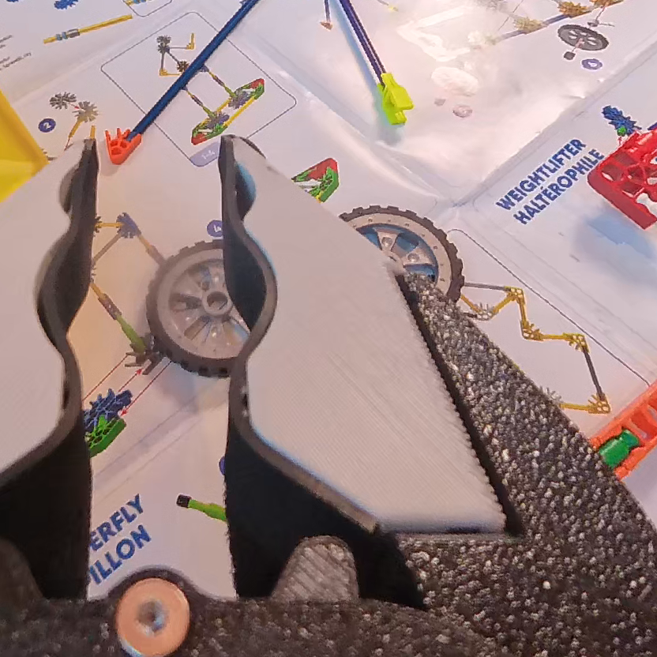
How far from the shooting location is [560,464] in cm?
8.1

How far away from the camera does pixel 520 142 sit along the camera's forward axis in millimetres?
247

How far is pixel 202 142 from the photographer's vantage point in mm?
228

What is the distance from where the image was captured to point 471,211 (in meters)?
0.232

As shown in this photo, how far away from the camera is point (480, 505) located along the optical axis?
75 mm
